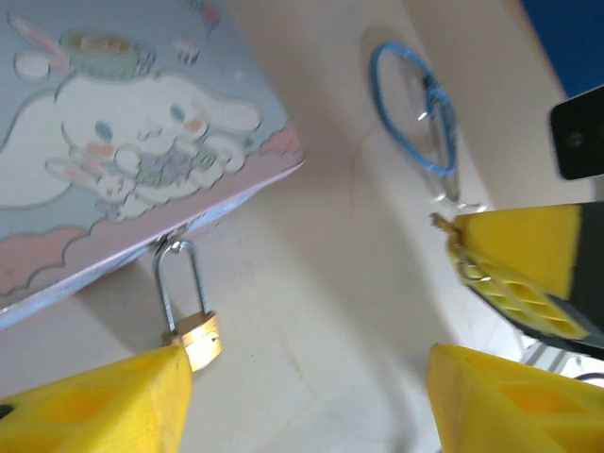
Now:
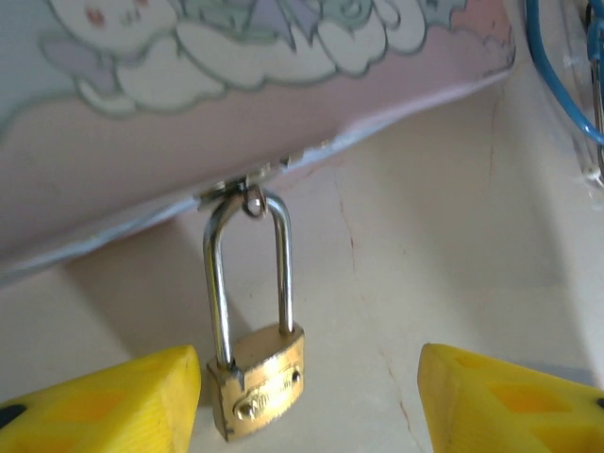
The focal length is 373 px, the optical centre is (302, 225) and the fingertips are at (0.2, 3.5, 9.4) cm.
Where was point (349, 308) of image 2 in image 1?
[251, 304]
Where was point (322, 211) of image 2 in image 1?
[226, 248]
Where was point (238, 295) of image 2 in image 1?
[177, 299]
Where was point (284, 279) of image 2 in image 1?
[199, 283]
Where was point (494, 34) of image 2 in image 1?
[290, 148]
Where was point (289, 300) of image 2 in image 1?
[204, 295]
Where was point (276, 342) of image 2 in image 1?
[199, 320]
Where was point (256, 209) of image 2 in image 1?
[176, 248]
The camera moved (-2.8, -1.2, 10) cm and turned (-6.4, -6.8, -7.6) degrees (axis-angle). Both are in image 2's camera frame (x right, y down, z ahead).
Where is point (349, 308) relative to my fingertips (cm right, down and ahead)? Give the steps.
Match in image 1: (251, 304)
Lens distortion: small
With the camera's turn undone = (251, 304) rotated by (6.4, 6.8, 7.6) degrees = (289, 256)
Disparity in x = 289 - 349 = -60 px
Pixels from centre = 289 - 302 = -13 px
Depth = (focal length · move right - pixels from centre · move ahead) / disparity = (373 · (-2.8) - (-13) · 10) / (-60) = (-1044.4 - (-130)) / (-60) = -914.4 / (-60) = 15.2 cm
Right of the camera = (x - centre x) · depth / focal length = (349 - 302) · 15.2 / 373 = 1.9 cm
Down from the camera = (y - centre y) · depth / focal length = (308 - 225) · 15.2 / 373 = 3.4 cm
From the fingertips = (right, down, depth) - fingertips = (1.9, 3.4, 15.2) - (0.2, 3.5, 9.4) = (1.7, -0.1, 5.8) cm
Between the fingers? no
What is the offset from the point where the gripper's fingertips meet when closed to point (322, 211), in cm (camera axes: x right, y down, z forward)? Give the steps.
Match in image 1: (226, 248)
Lens distortion: small
With the camera's turn undone = (226, 248) rotated by (6.4, 6.8, 7.6) degrees = (272, 199)
Disparity in x = 272 - 322 = -50 px
Pixels from centre = 272 - 302 = -30 px
Depth = (focal length · move right - pixels from centre · move ahead) / disparity = (373 · (-2.8) - (-30) · 10) / (-50) = (-1044.4 - (-300)) / (-50) = -744.4 / (-50) = 14.9 cm
Right of the camera = (x - centre x) · depth / focal length = (322 - 302) · 14.9 / 373 = 0.8 cm
Down from the camera = (y - centre y) · depth / focal length = (211 - 225) · 14.9 / 373 = -0.6 cm
From the fingertips = (right, down, depth) - fingertips = (0.8, -0.6, 14.9) - (0.2, 3.5, 9.4) = (0.6, -4.1, 5.5) cm
Between the fingers? no
